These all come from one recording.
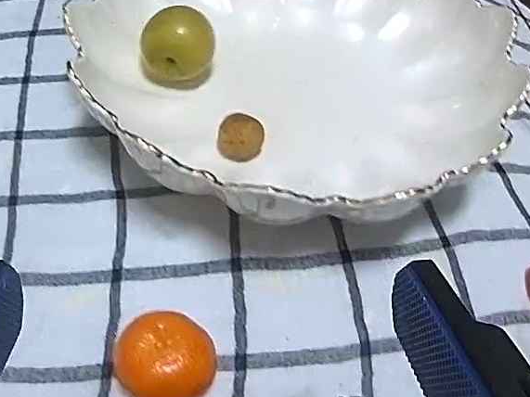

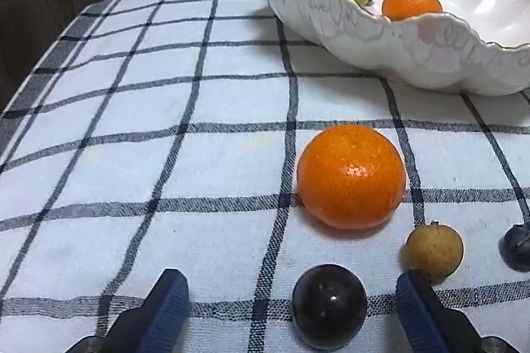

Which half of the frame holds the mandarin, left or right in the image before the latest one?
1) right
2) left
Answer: 2
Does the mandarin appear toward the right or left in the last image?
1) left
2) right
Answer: 2
